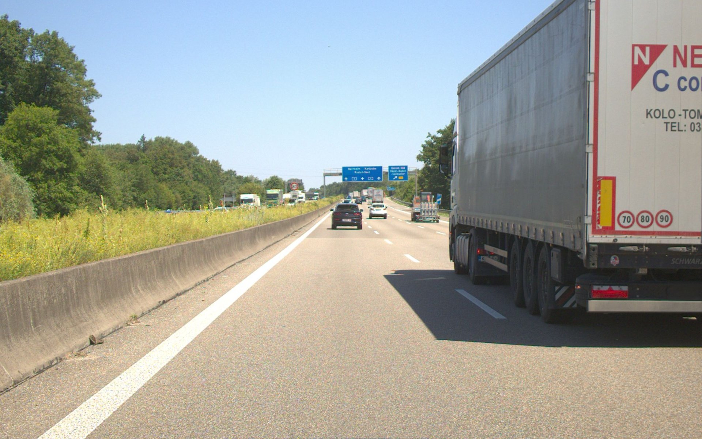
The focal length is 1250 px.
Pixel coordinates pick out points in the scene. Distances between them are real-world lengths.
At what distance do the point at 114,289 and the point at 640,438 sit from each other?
8532mm

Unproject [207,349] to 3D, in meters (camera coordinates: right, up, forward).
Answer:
(-1.58, -1.49, 13.99)

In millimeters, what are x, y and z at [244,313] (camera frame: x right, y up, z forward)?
(-1543, -1451, 18558)

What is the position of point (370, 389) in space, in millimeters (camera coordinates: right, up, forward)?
(195, -1510, 10941)

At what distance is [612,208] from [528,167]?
5.96 meters

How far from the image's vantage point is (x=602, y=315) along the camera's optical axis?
14499mm

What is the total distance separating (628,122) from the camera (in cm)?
1213

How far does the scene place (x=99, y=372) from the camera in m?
11.9

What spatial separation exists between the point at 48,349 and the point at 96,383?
0.81m

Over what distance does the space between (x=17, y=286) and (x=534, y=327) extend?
748 cm

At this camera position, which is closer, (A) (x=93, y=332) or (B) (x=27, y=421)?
(B) (x=27, y=421)

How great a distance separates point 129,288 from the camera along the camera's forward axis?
54.5 ft

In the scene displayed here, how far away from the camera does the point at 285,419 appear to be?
9.32 meters

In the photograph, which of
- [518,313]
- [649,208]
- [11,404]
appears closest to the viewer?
[11,404]

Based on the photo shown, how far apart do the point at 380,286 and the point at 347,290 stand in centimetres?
148

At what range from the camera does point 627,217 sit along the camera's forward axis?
12.1 m

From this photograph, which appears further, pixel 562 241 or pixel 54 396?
pixel 562 241

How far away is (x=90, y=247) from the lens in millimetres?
17849

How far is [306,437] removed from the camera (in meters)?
8.62

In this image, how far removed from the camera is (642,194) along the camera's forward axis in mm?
12051

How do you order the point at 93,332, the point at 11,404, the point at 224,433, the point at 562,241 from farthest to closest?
the point at 562,241
the point at 93,332
the point at 11,404
the point at 224,433

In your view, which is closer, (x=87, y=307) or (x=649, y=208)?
(x=649, y=208)

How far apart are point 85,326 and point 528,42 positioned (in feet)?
26.9
